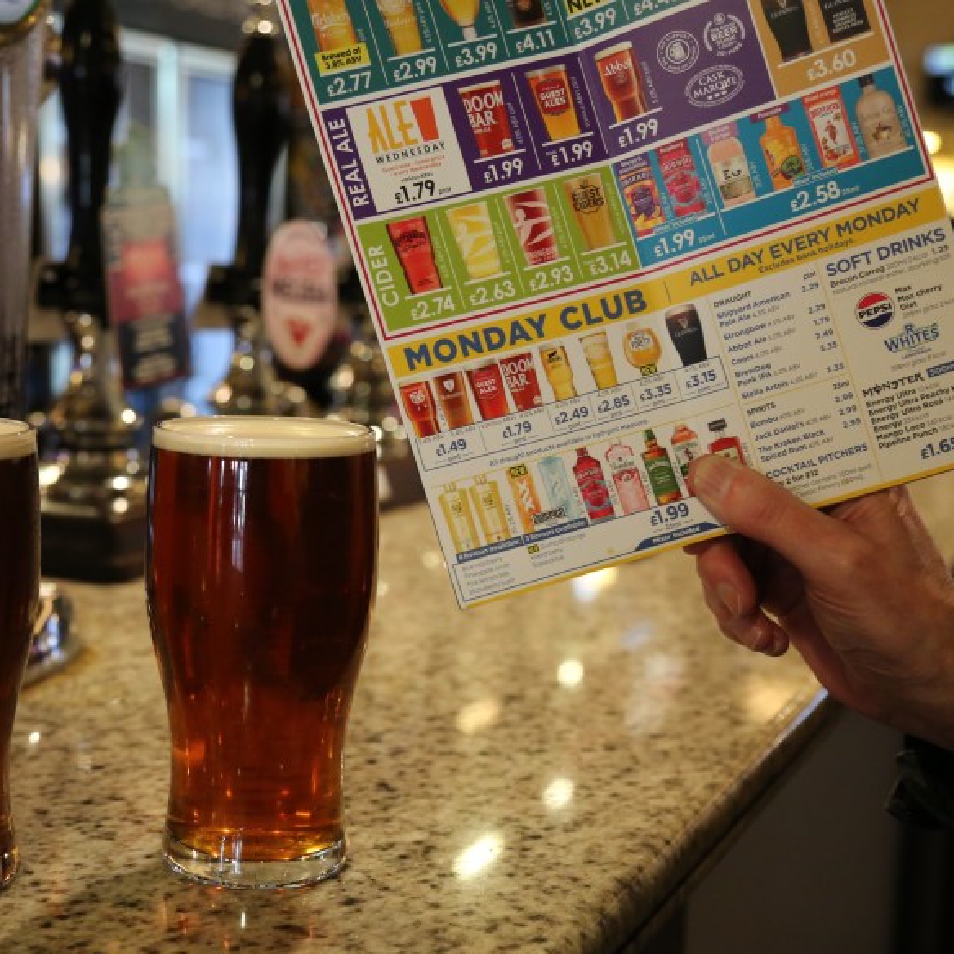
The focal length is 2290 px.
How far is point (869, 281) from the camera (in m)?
0.79
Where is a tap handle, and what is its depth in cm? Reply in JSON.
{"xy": [258, 141], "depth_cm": 141.1}
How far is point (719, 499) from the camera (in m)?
0.79
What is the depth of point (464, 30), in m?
0.77
